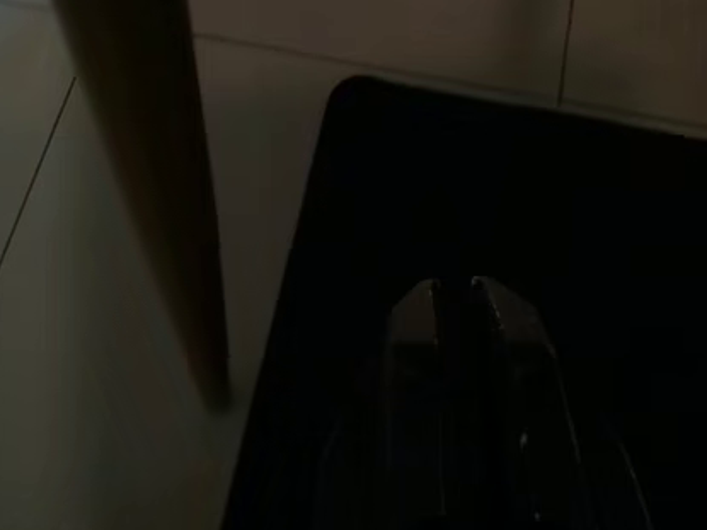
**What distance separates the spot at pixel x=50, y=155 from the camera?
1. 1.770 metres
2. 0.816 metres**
2.

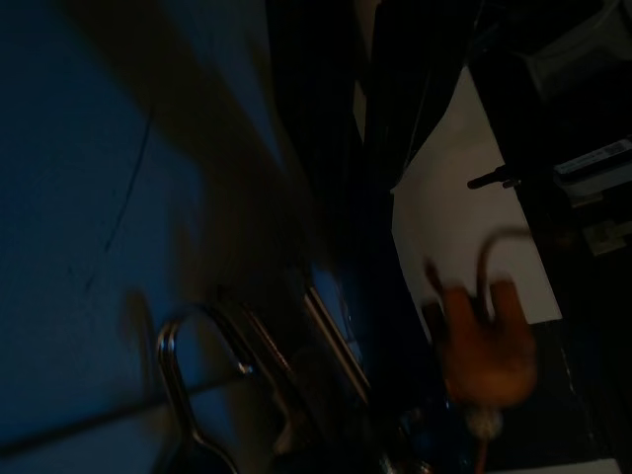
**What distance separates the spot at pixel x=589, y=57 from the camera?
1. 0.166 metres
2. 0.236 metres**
1.

